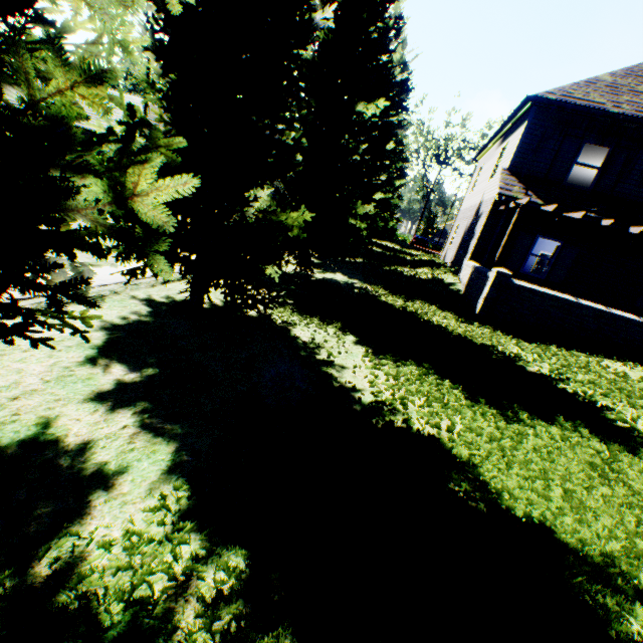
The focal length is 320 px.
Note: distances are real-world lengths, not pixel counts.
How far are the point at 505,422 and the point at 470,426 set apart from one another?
693 millimetres

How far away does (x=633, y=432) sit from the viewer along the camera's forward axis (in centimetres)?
493

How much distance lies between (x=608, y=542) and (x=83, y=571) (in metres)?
4.21

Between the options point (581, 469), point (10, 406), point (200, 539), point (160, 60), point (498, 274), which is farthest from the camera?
point (498, 274)

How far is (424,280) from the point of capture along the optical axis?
539 inches

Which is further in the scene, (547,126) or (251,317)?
(547,126)

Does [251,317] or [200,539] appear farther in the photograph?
[251,317]

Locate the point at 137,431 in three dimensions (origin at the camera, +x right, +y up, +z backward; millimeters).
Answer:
(-2009, -1199, -3504)

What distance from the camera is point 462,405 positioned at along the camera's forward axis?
488 cm

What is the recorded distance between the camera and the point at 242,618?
209 centimetres

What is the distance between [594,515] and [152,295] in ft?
26.0

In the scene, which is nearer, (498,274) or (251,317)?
(251,317)

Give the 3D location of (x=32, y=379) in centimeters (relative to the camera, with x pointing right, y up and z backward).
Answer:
(-345, -69, -384)

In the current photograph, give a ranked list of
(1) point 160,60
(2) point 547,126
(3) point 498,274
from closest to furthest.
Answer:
(1) point 160,60
(3) point 498,274
(2) point 547,126

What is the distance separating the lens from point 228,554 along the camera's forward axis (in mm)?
2457

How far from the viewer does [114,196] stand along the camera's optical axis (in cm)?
201

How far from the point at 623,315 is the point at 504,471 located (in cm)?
814

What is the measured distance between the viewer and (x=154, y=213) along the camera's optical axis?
6.86ft

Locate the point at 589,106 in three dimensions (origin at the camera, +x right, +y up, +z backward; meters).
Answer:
(9.45, 7.57, -11.34)

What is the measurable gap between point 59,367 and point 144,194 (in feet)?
11.1

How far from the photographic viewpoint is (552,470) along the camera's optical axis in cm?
369

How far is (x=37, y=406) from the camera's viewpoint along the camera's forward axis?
3490 millimetres

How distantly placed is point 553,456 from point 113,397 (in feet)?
17.8
